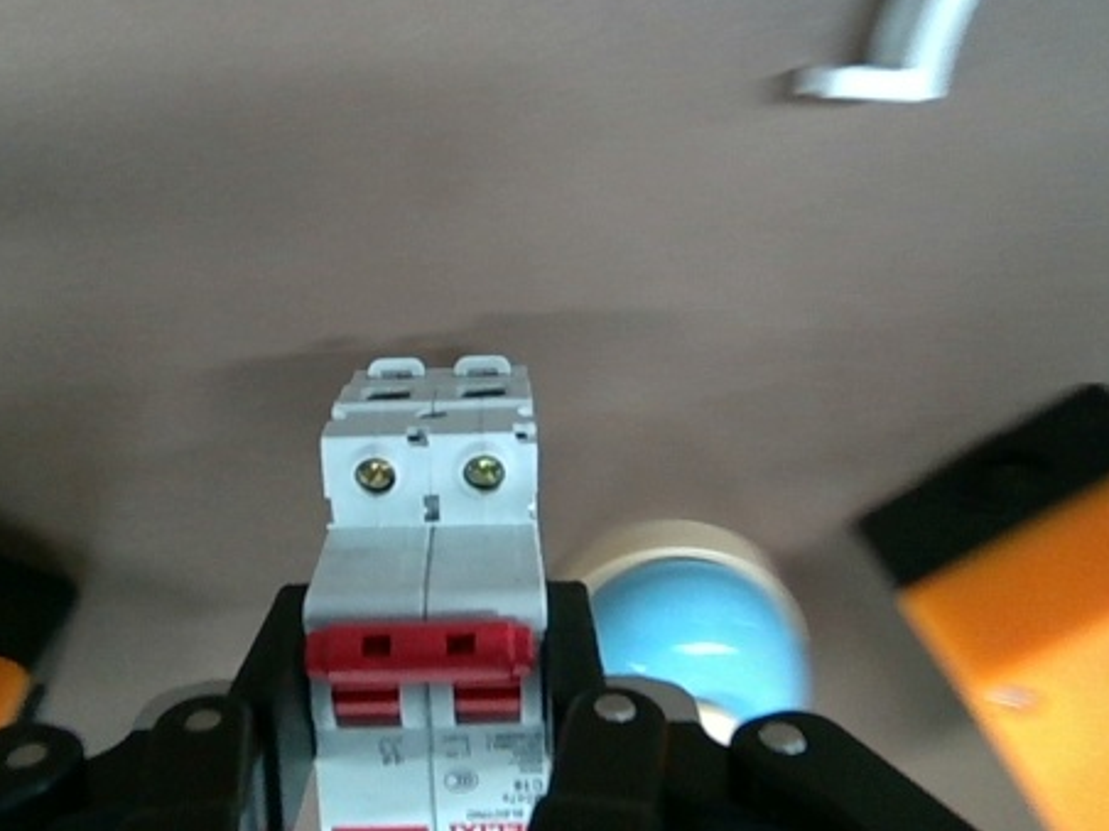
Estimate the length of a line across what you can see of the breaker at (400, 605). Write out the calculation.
Physical size ≈ 3.5 cm
Edges: (302, 607), (545, 603)
Size in the image = √((545 - 302)² + (607 - 603)²) = 243 px
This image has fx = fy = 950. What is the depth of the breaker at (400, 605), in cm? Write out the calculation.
Depth = focal length × physical size / size in the image = 950 × 3.5 / 243 = 13.7 cm
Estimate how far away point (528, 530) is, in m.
0.155
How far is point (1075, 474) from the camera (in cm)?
20.8
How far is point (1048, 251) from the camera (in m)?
0.216
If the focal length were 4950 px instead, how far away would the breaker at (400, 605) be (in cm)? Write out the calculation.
Depth = focal length × physical size / size in the image = 4950 × 3.5 / 243 = 71.3 cm
